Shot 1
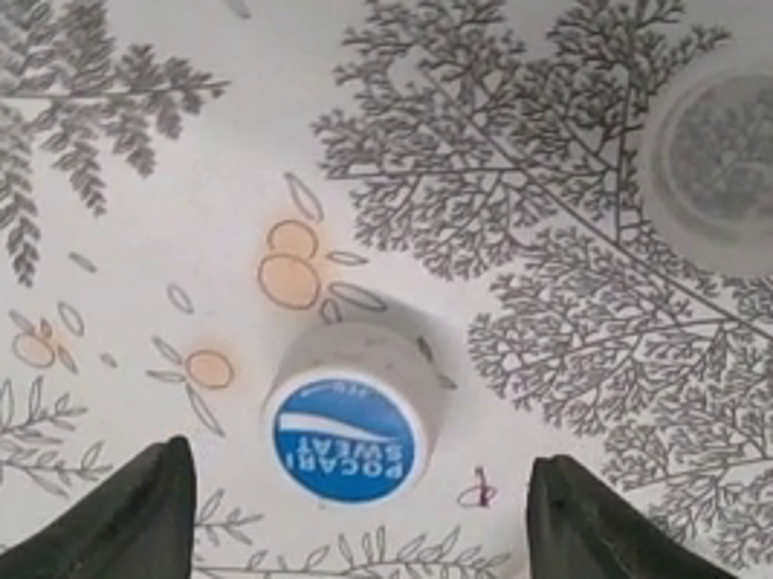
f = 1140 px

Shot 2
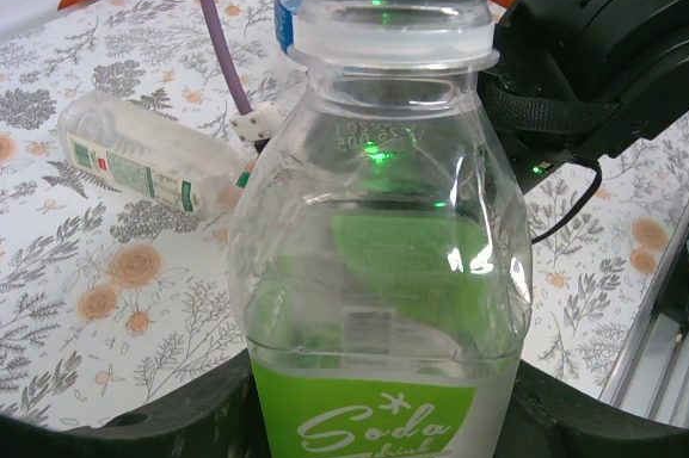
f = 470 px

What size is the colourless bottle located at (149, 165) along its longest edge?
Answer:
14.8 centimetres
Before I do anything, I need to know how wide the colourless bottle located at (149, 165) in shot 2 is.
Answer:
7.1 centimetres
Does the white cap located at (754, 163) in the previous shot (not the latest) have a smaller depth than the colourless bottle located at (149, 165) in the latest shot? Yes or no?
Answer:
Yes
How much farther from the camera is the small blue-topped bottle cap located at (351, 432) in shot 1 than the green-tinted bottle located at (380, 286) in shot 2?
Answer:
10.6 centimetres
